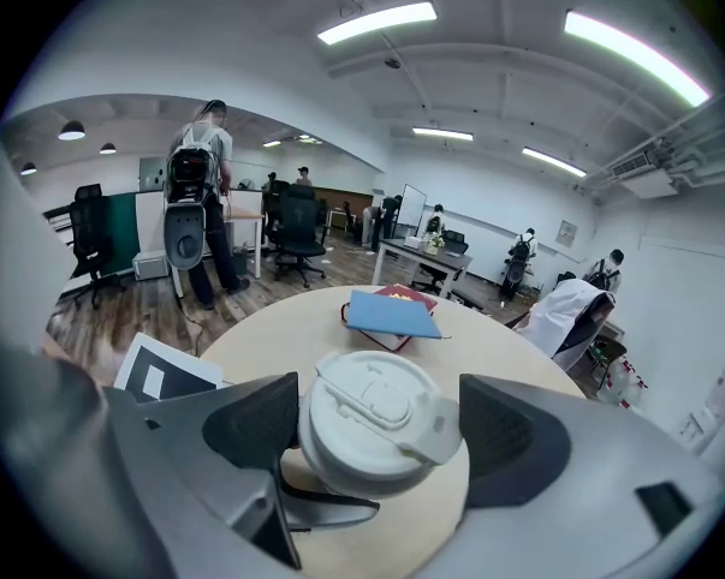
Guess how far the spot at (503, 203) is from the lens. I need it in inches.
Approximately 137.2 in.

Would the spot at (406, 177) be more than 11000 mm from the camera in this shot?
Nope.

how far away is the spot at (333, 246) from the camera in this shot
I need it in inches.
Approximately 157.6 in.

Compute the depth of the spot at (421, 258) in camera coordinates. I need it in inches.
Approximately 61.4 in.

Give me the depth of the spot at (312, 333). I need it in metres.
Approximately 0.424 m.

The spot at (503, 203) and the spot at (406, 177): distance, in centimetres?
Approximately 266.5 cm.

